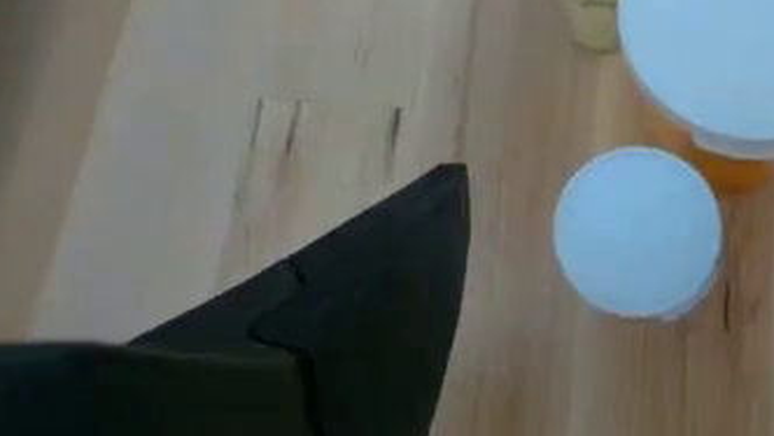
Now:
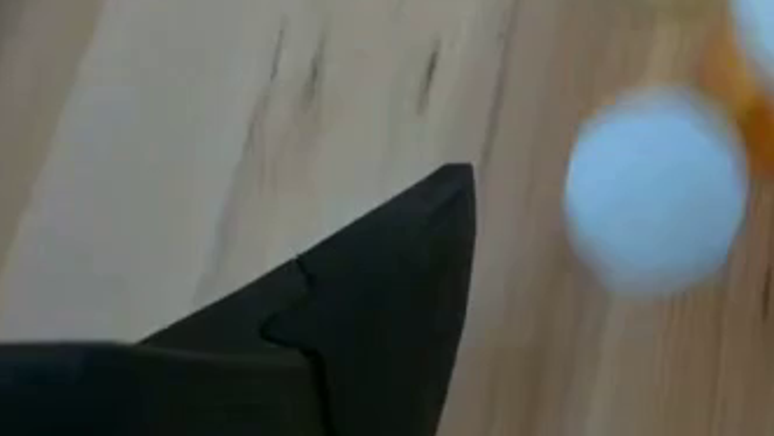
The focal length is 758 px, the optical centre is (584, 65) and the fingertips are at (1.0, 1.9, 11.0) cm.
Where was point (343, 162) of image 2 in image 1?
[320, 217]
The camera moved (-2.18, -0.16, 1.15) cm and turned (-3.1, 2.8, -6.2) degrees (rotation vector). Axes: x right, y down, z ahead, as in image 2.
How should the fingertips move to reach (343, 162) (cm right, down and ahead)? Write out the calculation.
Match in image 1: (320, 217)
Lens distortion: small
With the camera's turn undone = (320, 217) rotated by (3.1, -2.8, 6.2) degrees = (267, 146)
Parallax in x = 267 − 343 = -76 px
Pixels from centre = 267 − 584 = -317 px
Depth = (focal length × move right − pixels from centre × move ahead) / parallax = (758 × (-2.18) − (-317) × 1.15) / (-76) = (-1652.44 − (-364.55)) / (-76) = -1287.89 / (-76) = 16.9 cm
Right of the camera = (x − centre x) × depth / focal length = (343 − 584) × 16.9 / 758 = -5.4 cm
Down from the camera = (y − centre y) × depth / focal length = (162 − 65) × 16.9 / 758 = 2.2 cm
Offset = (right, down, depth) − fingertips = (-5.4, 2.2, 16.9) − (1.0, 1.9, 11.0) = (-6.4, 0.3, 5.9) cm
Is that point where the fingertips would close? no
